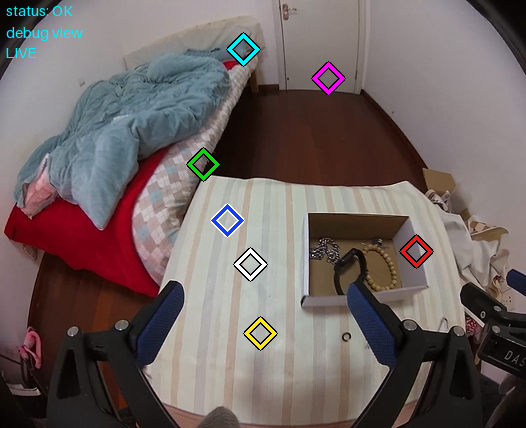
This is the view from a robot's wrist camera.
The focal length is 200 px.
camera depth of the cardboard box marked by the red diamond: 9.3 in
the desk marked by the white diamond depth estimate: 12.7 in
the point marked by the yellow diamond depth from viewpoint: 10.1 in
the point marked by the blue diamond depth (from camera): 14.8 in
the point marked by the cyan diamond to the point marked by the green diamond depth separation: 28.8 in
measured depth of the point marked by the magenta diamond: 67.2 in
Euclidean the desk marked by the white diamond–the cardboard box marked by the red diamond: 10.4 in
